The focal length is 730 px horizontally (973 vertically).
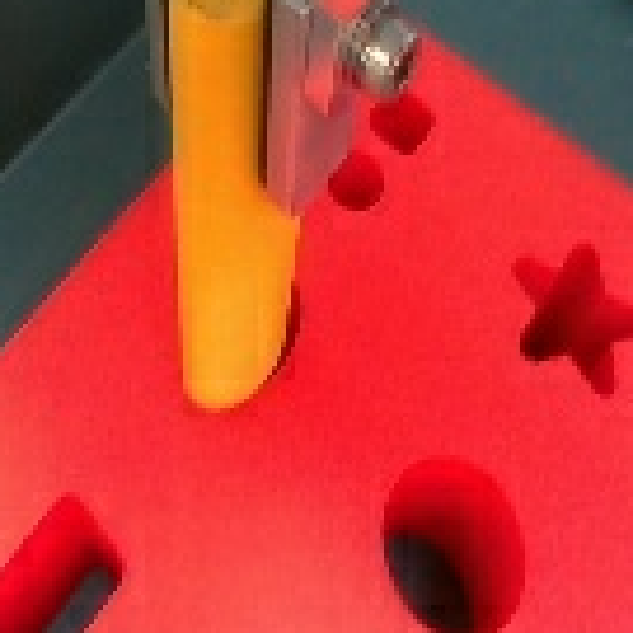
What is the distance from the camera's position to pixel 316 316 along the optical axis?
0.692 ft

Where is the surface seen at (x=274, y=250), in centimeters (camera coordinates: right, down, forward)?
(-1.0, -1.1, 16.3)

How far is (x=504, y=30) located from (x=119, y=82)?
17.0cm

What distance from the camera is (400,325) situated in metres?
0.21

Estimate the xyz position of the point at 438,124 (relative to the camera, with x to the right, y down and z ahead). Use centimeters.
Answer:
(3.9, -4.7, 24.2)

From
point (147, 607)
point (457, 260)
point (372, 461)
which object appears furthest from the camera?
point (457, 260)

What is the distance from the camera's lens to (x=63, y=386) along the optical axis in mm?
195

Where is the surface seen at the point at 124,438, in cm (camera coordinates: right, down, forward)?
(-5.1, 2.4, 19.1)

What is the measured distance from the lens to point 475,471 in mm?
200

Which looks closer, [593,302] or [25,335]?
[25,335]

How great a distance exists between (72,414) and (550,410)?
5.04 inches

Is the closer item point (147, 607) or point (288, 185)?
point (288, 185)

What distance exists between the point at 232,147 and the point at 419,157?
0.368 feet

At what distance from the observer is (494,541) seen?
0.21m

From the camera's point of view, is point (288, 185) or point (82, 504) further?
point (82, 504)

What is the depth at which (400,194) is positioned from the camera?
0.23m

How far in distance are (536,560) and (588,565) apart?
0.01 m

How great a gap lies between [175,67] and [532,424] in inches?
4.90

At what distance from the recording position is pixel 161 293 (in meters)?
0.21

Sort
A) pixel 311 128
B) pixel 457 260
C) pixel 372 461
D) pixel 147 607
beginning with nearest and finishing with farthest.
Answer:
1. pixel 311 128
2. pixel 147 607
3. pixel 372 461
4. pixel 457 260

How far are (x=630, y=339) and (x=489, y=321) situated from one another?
38 mm

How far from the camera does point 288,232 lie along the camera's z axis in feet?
0.54

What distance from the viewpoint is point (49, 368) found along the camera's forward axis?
0.20 metres
